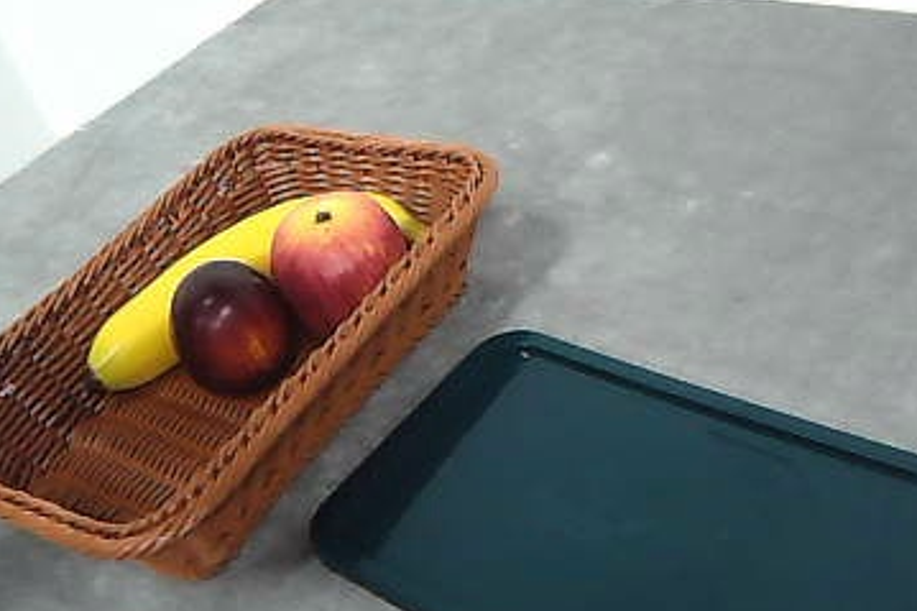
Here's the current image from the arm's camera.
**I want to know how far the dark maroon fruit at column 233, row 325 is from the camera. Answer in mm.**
570 millimetres

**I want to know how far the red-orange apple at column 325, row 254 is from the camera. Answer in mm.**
579 millimetres

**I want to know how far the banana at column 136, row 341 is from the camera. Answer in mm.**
600 millimetres

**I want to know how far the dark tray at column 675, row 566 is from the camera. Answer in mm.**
473 millimetres

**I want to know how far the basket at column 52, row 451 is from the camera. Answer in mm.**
604 millimetres

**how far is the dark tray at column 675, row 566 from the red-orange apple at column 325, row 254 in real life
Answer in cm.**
24.1 centimetres

